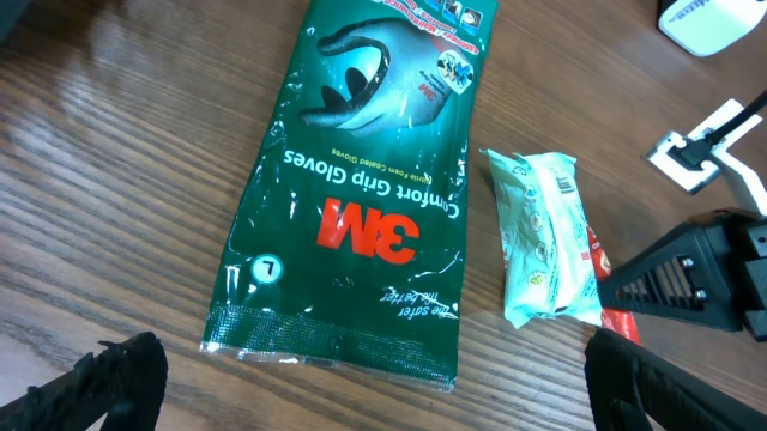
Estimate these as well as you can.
<question>After a 6.9 cm push forward along its pointing axis, is the end effector still shy of the green glove pack at (337, 293)?</question>
<answer>yes</answer>
<question>The green glove pack at (337, 293) right of the gripper?</question>
<answer>no</answer>
